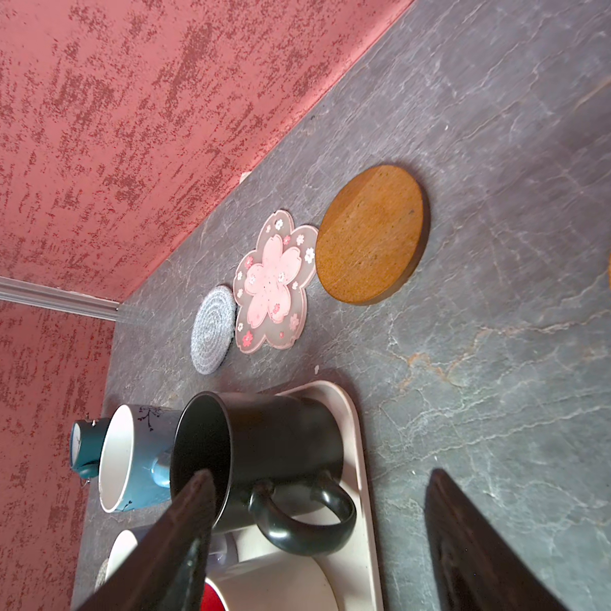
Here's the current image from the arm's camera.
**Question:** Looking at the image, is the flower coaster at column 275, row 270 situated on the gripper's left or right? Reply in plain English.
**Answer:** Hmm, left.

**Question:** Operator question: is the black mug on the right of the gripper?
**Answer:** No.

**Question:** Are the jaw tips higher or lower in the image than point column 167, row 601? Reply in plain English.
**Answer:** The jaw tips are higher in the image.

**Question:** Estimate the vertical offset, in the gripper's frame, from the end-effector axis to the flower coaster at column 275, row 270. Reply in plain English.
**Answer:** The gripper should go 5.4 cm down.

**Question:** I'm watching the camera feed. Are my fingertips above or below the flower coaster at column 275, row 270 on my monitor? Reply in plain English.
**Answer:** In the shot, the fingertips are below the flower coaster at column 275, row 270.

